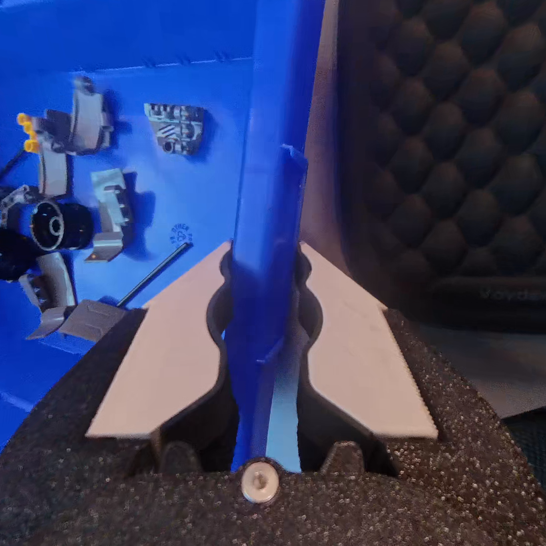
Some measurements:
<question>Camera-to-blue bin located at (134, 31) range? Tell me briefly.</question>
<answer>About 0.151 meters from the camera.</answer>
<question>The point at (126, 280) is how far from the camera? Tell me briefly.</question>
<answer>That's 0.202 meters.</answer>
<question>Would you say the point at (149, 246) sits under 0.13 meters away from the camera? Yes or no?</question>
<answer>no</answer>
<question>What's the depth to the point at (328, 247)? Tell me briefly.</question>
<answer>Approximately 0.160 meters.</answer>
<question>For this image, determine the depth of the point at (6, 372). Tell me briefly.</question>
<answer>Maybe 0.202 meters.</answer>
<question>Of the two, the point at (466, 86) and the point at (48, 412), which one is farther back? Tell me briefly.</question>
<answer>Looks like the point at (466, 86).</answer>
